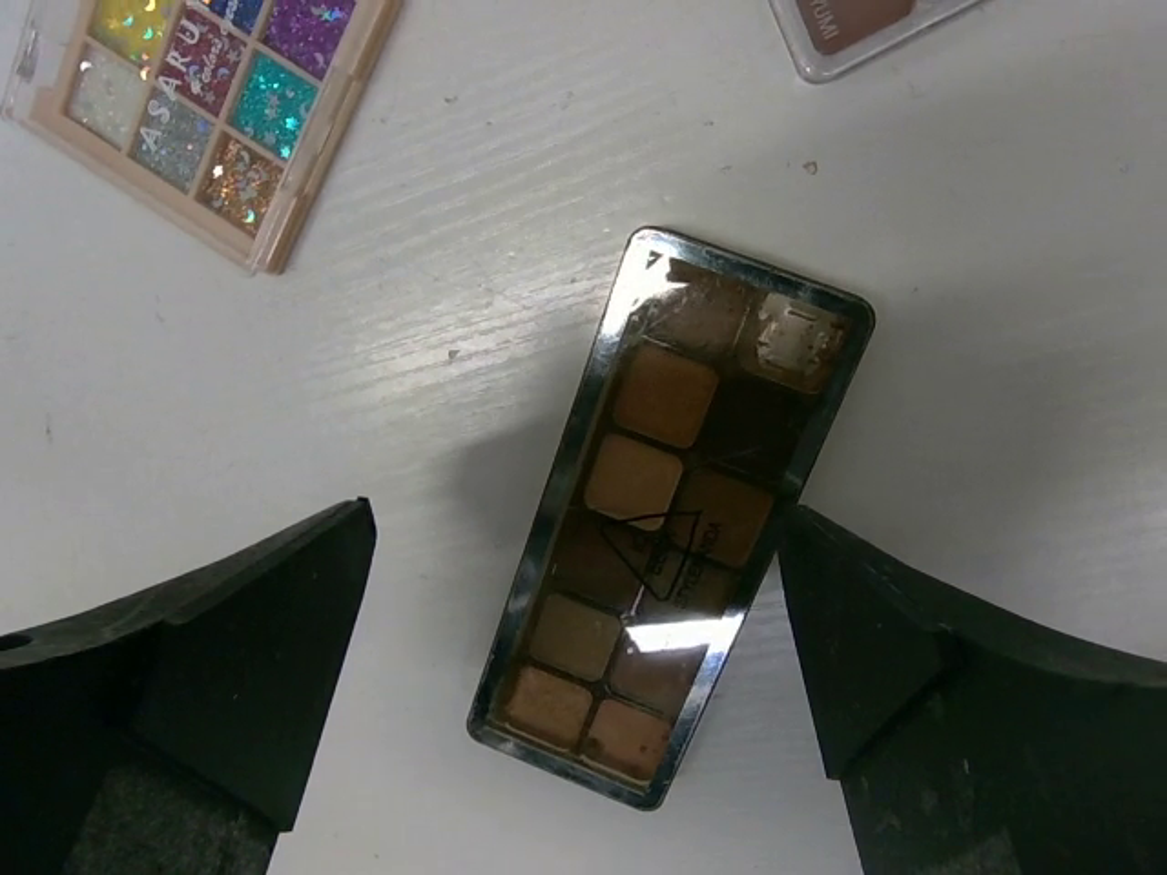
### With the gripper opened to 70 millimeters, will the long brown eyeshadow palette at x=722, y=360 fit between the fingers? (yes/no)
yes

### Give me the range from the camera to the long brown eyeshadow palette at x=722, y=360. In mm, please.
about 151 millimeters

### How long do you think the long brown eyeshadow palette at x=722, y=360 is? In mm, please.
about 129 millimeters

